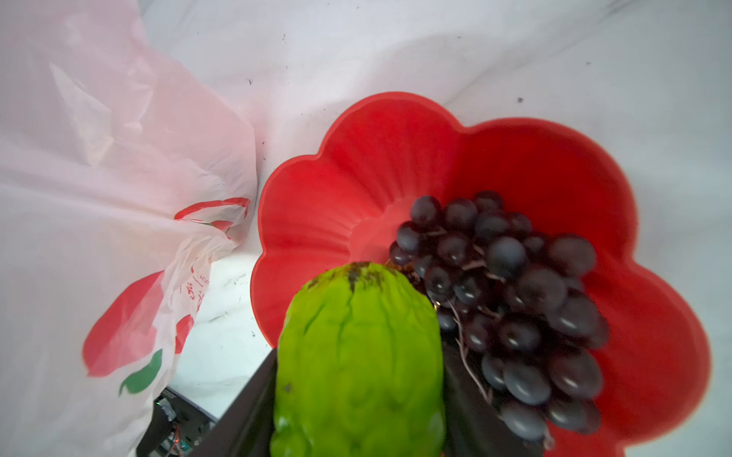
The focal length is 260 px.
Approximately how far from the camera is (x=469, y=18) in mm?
157

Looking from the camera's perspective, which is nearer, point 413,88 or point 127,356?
point 127,356

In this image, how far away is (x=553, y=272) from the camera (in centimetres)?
10.8

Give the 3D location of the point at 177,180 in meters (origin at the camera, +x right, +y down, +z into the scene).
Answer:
(-0.103, -0.021, 0.147)

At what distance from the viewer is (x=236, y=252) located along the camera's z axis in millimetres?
292

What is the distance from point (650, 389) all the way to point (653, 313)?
0.116ft

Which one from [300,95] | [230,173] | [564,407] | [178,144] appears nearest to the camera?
[564,407]

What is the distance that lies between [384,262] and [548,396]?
0.124 metres

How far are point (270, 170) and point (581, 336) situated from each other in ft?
0.803

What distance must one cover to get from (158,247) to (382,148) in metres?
0.142

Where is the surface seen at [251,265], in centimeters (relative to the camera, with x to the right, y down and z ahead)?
(-11.9, 4.7, 28.5)

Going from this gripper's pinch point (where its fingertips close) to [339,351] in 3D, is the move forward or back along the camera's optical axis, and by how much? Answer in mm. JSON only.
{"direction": "back", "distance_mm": 22}

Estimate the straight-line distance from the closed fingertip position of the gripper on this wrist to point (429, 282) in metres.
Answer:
0.069

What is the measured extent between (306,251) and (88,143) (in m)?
0.144

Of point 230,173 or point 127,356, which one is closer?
point 127,356

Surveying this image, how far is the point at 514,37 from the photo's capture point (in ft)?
0.493

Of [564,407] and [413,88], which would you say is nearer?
[564,407]

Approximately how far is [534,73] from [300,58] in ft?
0.551

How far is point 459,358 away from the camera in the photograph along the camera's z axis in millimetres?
154

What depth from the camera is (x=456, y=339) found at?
16.0 centimetres

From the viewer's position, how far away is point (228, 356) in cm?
33.9

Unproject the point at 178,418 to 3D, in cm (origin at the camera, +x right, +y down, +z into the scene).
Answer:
(-29.2, 30.3, 41.8)

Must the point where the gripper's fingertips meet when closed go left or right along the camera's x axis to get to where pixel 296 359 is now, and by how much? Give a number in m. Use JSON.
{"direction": "left", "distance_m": 0.019}

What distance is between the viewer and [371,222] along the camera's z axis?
0.692 ft

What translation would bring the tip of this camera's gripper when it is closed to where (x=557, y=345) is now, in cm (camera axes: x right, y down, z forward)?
(9.1, 0.3, 2.2)

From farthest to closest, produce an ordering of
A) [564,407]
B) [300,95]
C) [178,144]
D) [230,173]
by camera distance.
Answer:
1. [300,95]
2. [230,173]
3. [178,144]
4. [564,407]

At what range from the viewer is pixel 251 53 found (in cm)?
23.0
